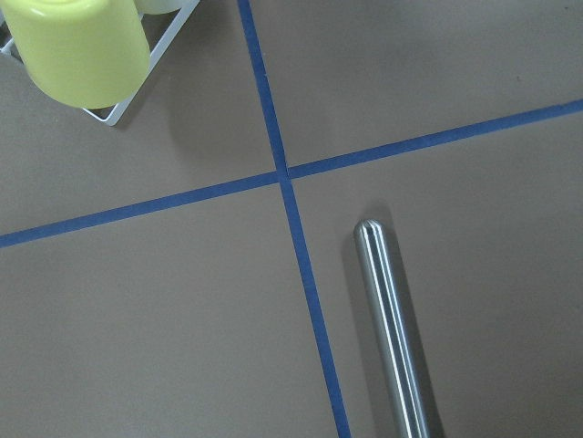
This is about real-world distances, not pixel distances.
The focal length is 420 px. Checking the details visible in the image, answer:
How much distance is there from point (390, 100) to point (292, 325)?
0.20 meters

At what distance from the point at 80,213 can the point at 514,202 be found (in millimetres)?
353

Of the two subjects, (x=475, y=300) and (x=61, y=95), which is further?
(x=475, y=300)

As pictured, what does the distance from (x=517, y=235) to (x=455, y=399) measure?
0.14 meters

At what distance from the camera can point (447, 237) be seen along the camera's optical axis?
0.34m

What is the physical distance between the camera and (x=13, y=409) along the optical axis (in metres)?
0.34

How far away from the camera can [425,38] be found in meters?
0.35

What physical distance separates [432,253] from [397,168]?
0.07m

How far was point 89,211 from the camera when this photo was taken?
1.139ft

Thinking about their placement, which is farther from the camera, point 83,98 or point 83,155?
point 83,155

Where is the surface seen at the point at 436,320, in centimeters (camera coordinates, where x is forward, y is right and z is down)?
(34.0, 11.6, 8.0)

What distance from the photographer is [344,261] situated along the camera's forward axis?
343 mm

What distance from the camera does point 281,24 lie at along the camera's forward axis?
34.9cm

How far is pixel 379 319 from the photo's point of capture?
0.33 meters

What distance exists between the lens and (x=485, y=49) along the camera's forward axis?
346 millimetres

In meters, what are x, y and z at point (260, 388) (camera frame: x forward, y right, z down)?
(0.340, -0.025, 0.134)

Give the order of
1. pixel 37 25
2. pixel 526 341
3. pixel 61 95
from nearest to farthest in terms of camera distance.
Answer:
pixel 37 25, pixel 61 95, pixel 526 341

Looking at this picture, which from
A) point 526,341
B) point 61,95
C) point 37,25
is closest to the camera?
point 37,25

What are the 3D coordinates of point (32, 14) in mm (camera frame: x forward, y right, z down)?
(194, -120, -95)

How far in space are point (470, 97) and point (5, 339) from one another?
0.43 meters

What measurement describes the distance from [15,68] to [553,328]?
0.49 m

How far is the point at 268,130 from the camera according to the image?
34.7 cm

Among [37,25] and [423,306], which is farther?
[423,306]
